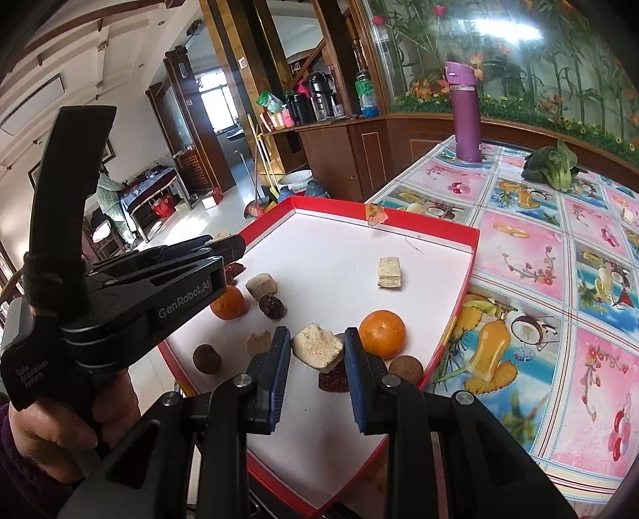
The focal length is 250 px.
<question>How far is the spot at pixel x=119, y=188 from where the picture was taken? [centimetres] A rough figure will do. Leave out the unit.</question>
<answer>255</answer>
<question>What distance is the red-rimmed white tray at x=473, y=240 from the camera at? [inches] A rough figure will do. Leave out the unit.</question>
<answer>8</answer>
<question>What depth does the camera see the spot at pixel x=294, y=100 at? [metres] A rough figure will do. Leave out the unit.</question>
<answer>1.34</answer>
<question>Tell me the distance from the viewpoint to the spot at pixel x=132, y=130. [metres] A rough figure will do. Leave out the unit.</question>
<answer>2.91</answer>
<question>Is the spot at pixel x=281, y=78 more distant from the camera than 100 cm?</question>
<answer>Yes.</answer>
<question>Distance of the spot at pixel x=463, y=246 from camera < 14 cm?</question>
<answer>No.</answer>
